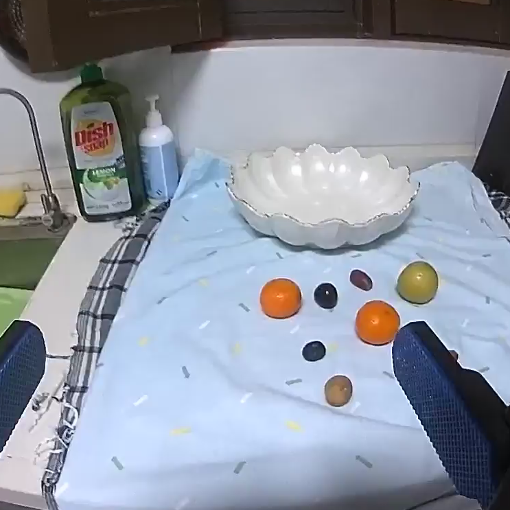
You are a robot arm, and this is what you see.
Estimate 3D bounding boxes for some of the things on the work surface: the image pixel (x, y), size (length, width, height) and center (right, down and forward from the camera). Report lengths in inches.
1. orange fruit: [377, 322]; [1.6, 1.2, 1.3]; [4.9, 2.9, 16.2] in

